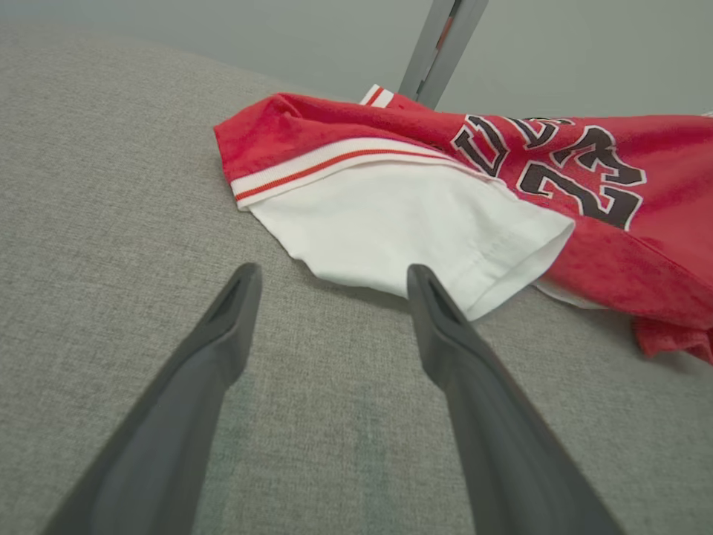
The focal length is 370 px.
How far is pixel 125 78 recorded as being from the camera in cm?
24.5

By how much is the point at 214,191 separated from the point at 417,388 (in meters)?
0.143

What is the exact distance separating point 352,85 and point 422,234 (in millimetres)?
534

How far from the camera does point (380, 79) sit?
0.615 m

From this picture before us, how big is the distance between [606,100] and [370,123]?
0.670m

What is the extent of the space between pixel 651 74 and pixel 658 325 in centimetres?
65.6

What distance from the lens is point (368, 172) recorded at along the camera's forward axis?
18.9 centimetres

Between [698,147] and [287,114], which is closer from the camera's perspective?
[287,114]

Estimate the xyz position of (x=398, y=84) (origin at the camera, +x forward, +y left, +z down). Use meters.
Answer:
(0.624, -0.074, -0.320)

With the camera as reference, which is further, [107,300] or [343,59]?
[343,59]

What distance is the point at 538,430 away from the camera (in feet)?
0.207

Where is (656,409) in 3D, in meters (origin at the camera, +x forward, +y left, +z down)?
(0.192, -0.153, 0.072)

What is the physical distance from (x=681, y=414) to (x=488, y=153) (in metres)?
0.174

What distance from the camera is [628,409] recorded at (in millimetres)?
186

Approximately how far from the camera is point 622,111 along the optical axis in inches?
26.58

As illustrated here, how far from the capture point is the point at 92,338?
12.4cm

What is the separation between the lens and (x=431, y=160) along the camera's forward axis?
196 mm

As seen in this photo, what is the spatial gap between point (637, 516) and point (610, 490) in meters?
0.014

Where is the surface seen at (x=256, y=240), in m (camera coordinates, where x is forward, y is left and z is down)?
(0.177, 0.050, -0.014)

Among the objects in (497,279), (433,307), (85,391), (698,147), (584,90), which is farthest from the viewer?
(584,90)

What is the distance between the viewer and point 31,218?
0.475 ft

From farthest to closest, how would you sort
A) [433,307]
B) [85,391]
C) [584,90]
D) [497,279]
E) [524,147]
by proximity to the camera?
1. [584,90]
2. [524,147]
3. [497,279]
4. [85,391]
5. [433,307]

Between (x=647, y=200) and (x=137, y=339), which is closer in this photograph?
(x=137, y=339)
